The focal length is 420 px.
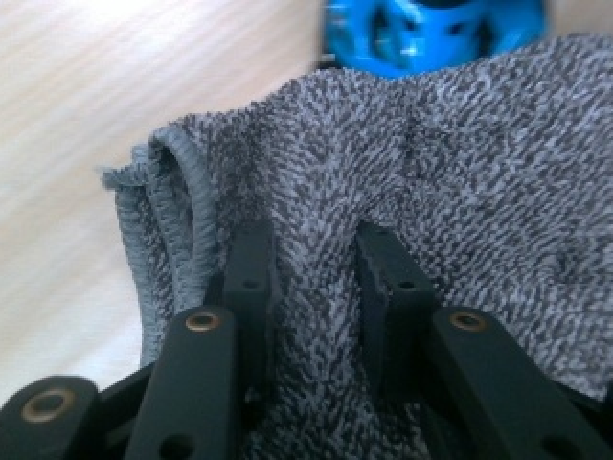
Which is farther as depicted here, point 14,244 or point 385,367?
point 14,244

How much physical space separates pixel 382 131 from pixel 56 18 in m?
0.13

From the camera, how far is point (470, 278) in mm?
98

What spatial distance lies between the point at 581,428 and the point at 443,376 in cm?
1.8

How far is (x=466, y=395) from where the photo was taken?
0.06 meters

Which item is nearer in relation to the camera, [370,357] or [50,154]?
[370,357]

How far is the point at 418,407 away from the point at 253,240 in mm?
44

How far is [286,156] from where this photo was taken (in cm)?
9.3

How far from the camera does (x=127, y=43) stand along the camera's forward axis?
146mm

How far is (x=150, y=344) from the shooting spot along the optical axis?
0.335 ft

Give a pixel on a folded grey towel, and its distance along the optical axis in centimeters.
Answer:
(458,173), 10.1 centimeters

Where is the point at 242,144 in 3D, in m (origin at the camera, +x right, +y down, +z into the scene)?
(-0.015, -0.020, 0.096)

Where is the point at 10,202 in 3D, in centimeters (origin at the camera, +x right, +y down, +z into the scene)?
(-9.5, -0.9, 12.5)

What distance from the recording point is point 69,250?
12.2 cm

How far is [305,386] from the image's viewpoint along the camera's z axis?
0.264 ft

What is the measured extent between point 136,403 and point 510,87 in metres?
0.10

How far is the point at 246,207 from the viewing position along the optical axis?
0.313 ft

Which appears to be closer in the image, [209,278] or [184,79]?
[209,278]
